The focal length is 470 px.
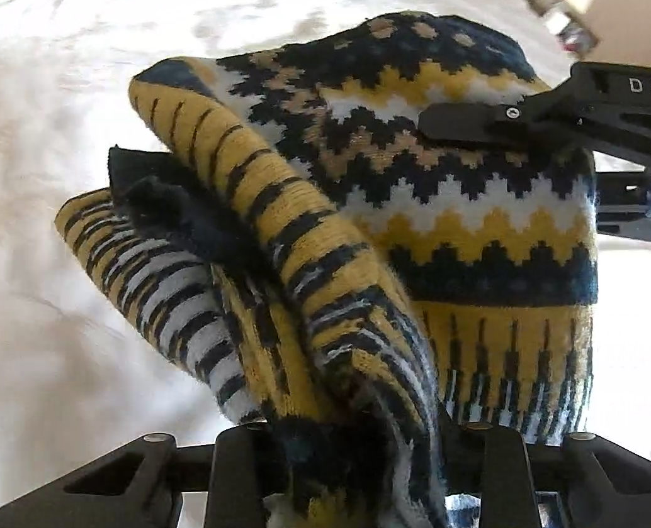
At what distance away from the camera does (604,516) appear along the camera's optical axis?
0.06 metres

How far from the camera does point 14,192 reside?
0.22 metres

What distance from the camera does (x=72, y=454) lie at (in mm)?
177

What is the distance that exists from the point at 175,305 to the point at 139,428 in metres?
0.10

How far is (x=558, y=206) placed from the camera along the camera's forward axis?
160 millimetres

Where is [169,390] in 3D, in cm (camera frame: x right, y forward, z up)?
(-7.9, 21.6, -6.1)

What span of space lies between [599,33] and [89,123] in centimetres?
207.5

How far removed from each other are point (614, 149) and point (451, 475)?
141 millimetres

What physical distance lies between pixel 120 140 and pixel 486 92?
22.8 centimetres

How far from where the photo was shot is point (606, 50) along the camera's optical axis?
1.65m

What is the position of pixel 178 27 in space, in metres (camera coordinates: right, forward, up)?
(-0.141, 0.380, 0.222)

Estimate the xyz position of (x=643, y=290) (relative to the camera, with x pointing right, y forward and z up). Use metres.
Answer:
(0.426, 0.518, -0.028)

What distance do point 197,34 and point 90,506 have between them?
421 millimetres

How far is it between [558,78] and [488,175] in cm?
100.6

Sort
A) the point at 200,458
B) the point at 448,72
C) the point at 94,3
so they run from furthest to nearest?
the point at 94,3, the point at 448,72, the point at 200,458

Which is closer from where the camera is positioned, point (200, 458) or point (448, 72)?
point (200, 458)

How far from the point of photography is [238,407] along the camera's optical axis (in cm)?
12.7

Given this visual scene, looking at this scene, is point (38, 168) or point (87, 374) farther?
point (38, 168)

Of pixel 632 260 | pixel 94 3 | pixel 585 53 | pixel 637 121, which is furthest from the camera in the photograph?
pixel 585 53

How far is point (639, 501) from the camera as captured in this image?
5.7cm

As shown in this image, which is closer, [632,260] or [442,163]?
[442,163]

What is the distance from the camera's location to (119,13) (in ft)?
1.15

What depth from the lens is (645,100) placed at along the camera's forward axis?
0.13 metres
